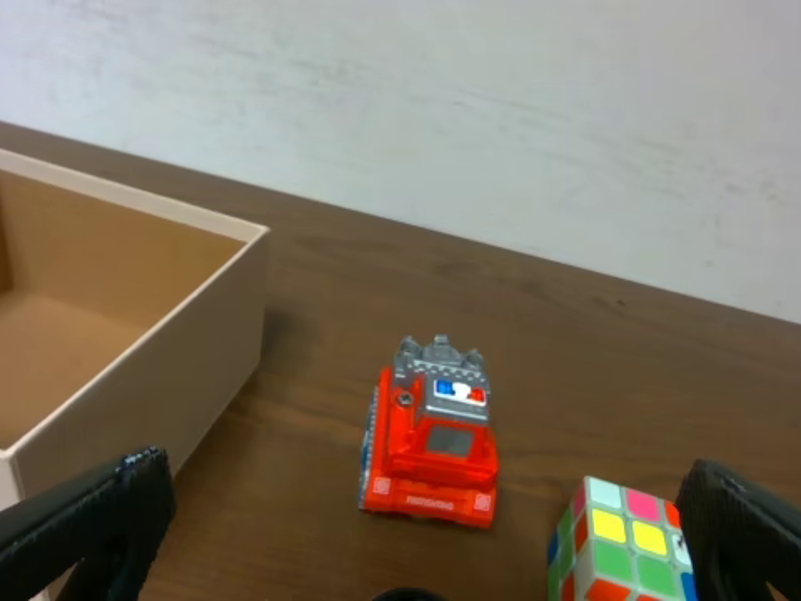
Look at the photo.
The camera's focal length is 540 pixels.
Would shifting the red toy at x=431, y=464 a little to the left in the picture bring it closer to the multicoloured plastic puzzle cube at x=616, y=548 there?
No
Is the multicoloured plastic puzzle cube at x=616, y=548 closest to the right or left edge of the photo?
Right
